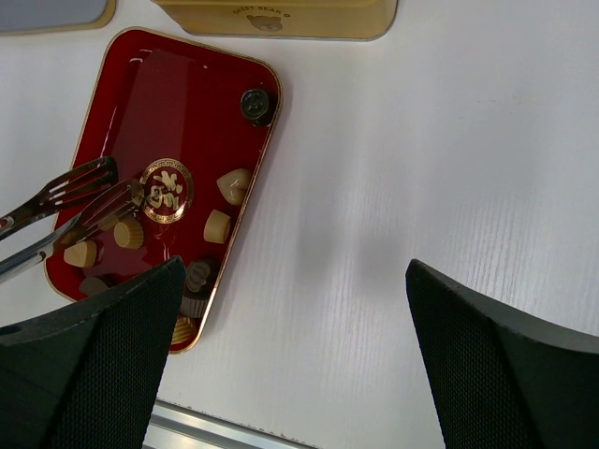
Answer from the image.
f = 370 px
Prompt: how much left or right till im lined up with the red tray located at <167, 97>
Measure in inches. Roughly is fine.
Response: left by 4

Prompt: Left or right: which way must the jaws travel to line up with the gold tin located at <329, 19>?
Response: right

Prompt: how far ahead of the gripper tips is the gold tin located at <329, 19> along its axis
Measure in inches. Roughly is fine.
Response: 7

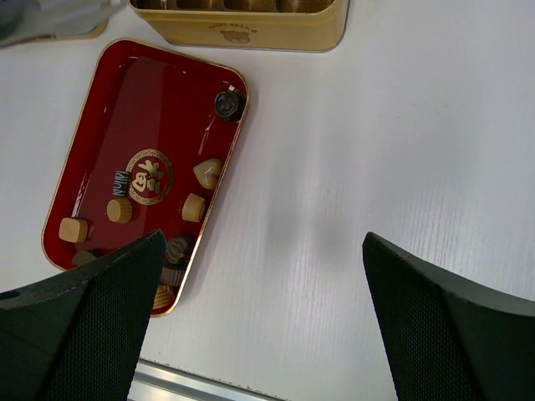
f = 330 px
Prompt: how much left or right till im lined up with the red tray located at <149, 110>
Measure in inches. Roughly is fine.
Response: left by 5

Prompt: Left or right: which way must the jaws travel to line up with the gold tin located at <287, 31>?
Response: right

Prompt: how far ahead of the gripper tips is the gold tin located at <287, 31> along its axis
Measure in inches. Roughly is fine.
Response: 7

